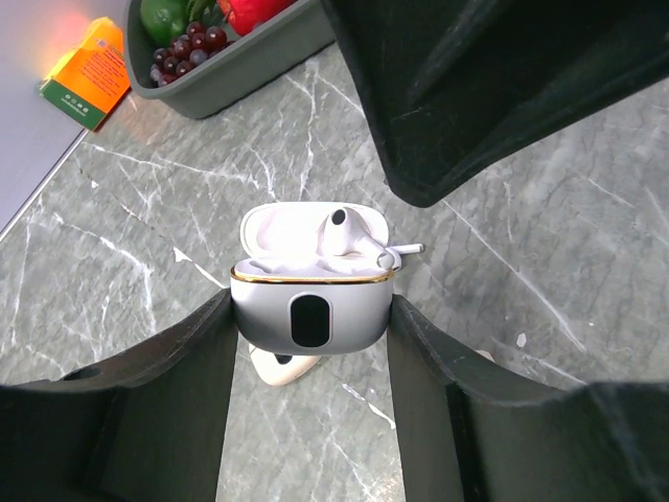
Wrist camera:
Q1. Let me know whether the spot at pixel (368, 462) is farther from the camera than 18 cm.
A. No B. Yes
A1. B

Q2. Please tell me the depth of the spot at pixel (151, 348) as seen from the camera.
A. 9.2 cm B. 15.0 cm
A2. A

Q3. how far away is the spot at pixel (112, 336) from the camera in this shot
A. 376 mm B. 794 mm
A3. A

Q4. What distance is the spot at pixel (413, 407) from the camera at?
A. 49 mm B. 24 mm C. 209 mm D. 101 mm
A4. D

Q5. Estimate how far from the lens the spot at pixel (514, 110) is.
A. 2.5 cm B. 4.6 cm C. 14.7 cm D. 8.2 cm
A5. D

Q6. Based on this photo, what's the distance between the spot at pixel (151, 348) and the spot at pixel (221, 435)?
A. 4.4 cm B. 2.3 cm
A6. A

